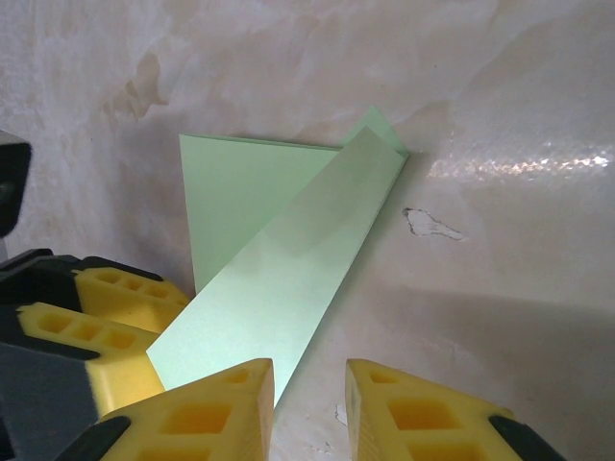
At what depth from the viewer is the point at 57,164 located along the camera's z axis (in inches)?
12.45

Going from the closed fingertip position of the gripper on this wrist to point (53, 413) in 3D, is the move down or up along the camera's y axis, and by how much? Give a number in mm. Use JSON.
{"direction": "down", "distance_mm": 26}

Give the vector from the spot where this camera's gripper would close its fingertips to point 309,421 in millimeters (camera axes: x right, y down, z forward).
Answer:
(0, 38, 55)

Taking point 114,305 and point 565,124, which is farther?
point 114,305

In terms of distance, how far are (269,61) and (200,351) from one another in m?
0.102

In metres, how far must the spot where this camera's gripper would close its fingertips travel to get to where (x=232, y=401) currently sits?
0.028

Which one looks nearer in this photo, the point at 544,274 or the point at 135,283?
the point at 544,274

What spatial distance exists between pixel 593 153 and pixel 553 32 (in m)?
0.025

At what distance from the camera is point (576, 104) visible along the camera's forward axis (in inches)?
2.92

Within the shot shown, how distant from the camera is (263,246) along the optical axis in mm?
114

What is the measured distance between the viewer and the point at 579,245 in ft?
0.255

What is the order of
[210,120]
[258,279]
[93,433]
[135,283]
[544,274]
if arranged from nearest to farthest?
[93,433]
[544,274]
[258,279]
[210,120]
[135,283]

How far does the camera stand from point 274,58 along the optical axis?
0.415ft

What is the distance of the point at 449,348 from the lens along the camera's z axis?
4.02 inches

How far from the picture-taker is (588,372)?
0.081 metres

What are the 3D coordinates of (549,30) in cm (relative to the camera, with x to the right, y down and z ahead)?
(4.8, -4.1, 7.5)

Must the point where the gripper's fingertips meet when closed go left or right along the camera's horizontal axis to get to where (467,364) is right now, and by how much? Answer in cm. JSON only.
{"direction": "right", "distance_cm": 4.2}

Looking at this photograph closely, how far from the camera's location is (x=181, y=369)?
0.438ft

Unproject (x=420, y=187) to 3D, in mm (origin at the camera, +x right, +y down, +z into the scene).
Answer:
(30, -12, 100)

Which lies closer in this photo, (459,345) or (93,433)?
(93,433)

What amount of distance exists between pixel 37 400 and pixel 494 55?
0.169 metres

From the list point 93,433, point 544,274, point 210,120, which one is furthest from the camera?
point 210,120

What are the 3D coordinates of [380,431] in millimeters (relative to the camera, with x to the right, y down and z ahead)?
(12, 31, 60)

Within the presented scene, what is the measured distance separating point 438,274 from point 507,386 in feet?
0.105

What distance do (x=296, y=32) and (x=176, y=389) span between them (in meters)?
0.106

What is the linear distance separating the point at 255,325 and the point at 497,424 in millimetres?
80

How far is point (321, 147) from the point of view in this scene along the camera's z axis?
0.119m
